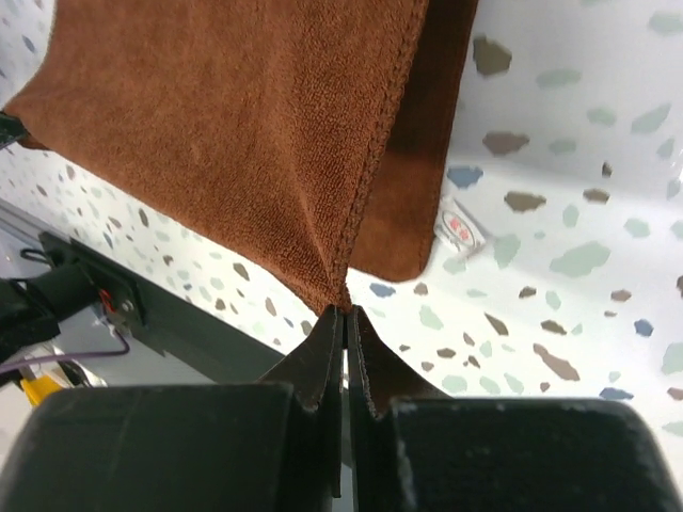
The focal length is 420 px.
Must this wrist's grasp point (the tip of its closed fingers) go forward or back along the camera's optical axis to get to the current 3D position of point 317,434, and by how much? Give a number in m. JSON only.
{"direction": "back", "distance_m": 0.102}

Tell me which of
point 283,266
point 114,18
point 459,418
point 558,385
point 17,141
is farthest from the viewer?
point 17,141

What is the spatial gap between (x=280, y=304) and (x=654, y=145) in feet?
0.92

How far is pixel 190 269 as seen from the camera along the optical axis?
41.3 cm

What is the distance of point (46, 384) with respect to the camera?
103.4 centimetres

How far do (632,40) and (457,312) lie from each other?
0.16 m

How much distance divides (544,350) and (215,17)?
0.869ft

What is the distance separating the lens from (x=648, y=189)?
17.6 centimetres

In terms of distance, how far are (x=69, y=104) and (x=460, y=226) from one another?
0.27m

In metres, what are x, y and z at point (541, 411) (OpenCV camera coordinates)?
(0.015, 0.012, 0.032)

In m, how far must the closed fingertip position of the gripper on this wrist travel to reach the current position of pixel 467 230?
0.11

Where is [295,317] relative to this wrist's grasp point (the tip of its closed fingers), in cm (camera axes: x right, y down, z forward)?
(-4.6, 2.9, 21.0)

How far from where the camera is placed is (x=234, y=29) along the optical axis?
0.725ft

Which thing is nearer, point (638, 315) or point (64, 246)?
point (638, 315)

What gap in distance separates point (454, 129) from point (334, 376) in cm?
16.0

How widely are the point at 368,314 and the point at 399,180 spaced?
0.368 feet

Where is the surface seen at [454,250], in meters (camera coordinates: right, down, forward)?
(0.060, -0.007, 0.242)

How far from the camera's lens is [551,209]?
202mm

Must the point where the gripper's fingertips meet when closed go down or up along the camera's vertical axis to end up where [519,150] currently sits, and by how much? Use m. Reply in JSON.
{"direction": "up", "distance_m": 0.070}

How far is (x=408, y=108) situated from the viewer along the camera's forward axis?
20.9 centimetres

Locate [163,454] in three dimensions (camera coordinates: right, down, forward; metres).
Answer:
(-0.014, 0.014, 0.030)

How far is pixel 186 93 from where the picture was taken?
243 millimetres

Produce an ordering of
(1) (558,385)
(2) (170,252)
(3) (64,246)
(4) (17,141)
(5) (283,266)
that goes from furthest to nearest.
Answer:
(3) (64,246) > (2) (170,252) > (4) (17,141) > (1) (558,385) > (5) (283,266)

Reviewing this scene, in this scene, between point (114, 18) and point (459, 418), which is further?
point (114, 18)

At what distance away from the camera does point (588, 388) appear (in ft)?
0.79

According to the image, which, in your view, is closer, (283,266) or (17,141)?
(283,266)

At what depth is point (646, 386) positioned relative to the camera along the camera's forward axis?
8.68 inches
